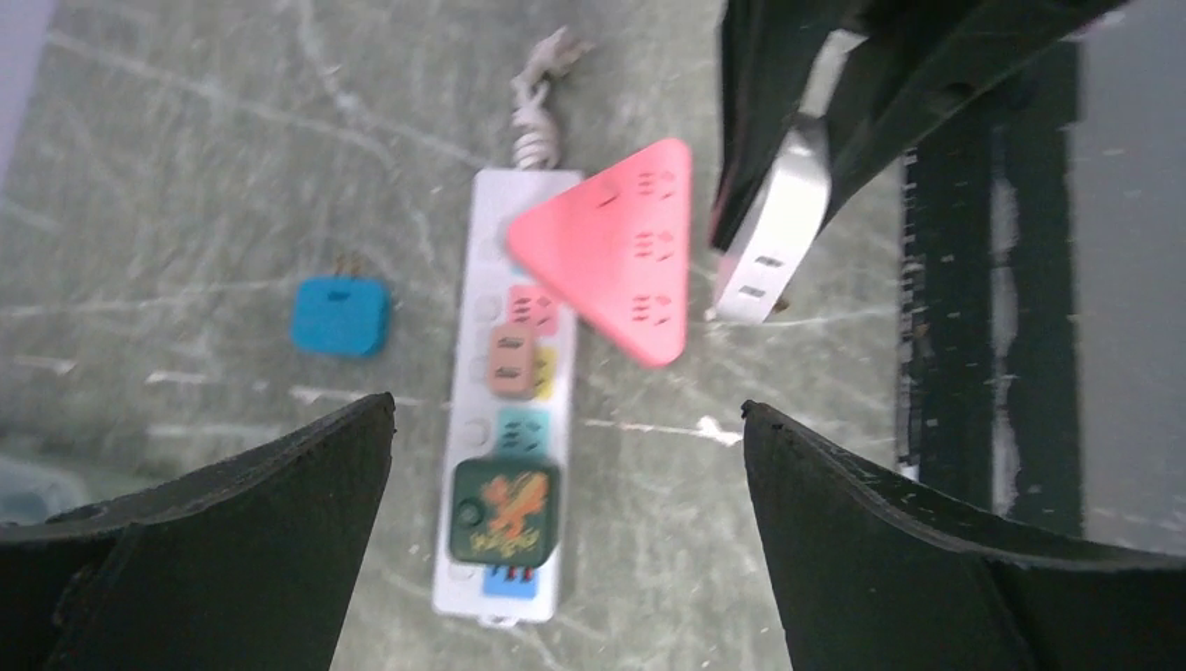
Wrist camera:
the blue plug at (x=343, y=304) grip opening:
6.9 centimeters
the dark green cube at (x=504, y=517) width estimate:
5.8 centimeters
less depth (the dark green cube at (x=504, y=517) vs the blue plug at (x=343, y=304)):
the dark green cube
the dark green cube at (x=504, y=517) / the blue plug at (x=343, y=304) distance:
20.8 centimeters
